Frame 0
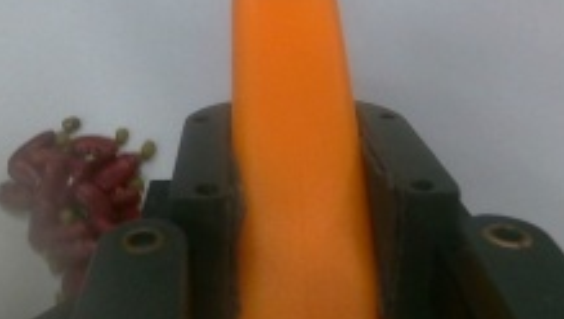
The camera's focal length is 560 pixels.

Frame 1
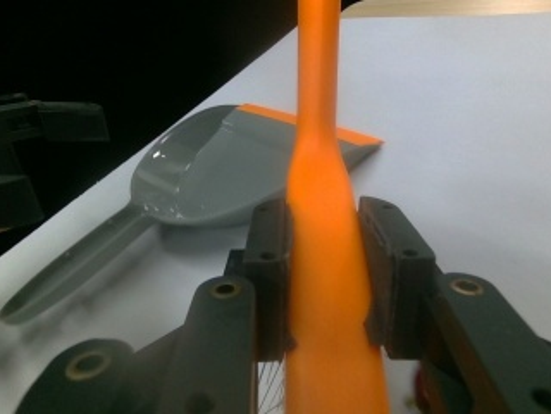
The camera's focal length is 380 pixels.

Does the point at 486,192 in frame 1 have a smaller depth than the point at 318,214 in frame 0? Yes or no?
No.

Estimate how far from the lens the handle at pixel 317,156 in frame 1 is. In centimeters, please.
Around 9.8 cm.

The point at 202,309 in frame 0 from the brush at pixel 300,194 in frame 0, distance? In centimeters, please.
Around 2.2 cm.

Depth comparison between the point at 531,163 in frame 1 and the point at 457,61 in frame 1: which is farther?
The point at 457,61 in frame 1.

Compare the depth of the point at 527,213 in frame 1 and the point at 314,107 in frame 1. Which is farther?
The point at 527,213 in frame 1.

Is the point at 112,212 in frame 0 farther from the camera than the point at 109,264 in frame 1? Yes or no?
No.

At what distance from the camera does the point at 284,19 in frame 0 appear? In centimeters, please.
Around 9.5 cm.

